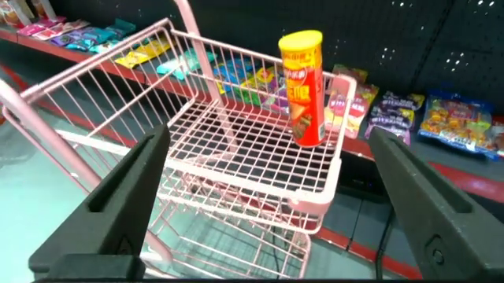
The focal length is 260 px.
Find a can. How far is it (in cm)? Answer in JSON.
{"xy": [300, 44], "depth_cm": 39.5}
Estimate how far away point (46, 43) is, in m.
1.153
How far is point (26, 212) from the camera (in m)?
1.158
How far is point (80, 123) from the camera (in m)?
1.485
